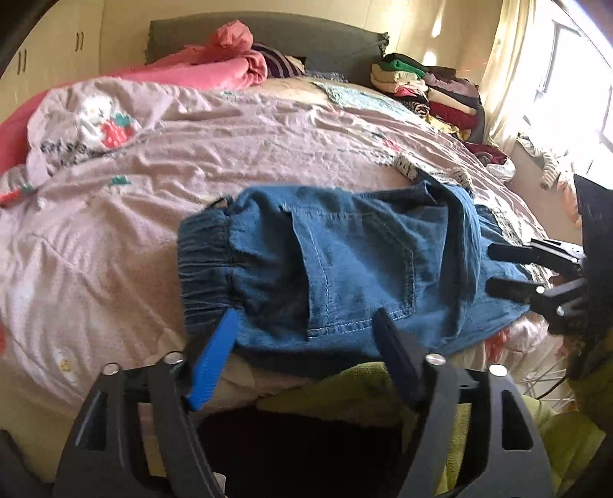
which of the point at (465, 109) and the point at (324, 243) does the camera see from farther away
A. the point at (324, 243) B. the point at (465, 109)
B
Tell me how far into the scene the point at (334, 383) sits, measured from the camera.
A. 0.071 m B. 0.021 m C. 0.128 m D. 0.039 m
C
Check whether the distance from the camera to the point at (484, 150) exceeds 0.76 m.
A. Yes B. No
A
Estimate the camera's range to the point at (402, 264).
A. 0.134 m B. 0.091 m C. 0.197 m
C
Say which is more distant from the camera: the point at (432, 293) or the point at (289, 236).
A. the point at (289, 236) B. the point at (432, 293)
B
